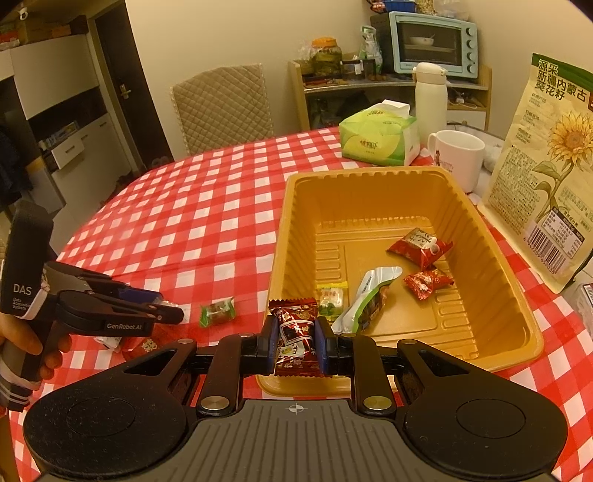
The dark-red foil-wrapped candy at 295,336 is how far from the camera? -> The distance between the lens and the dark-red foil-wrapped candy at 295,336 is 12.5 cm.
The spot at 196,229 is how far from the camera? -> The distance between the lens and the spot at 196,229 is 42.6 cm.
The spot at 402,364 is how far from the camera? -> The distance between the lens and the spot at 402,364 is 8.0 cm.
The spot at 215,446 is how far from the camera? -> The distance between the lens and the spot at 215,446 is 4.2 cm.
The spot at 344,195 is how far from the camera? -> The distance between the lens and the spot at 344,195 is 35.1 cm.
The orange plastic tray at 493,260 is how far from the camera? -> The distance between the lens and the orange plastic tray at 493,260 is 20.8 cm.
